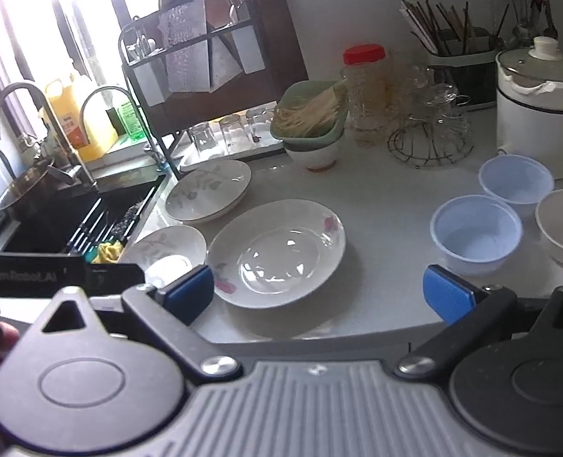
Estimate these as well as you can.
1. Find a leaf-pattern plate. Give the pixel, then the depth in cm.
(x=164, y=248), 56.4 cm
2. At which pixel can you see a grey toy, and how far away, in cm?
not found
